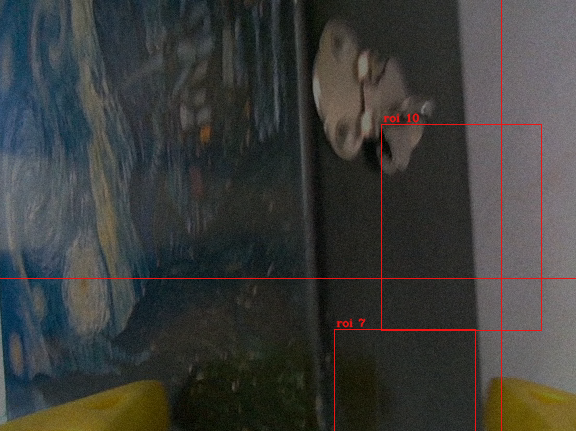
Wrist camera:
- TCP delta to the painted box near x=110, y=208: left by 54 mm, up by 37 mm, forward by 27 mm
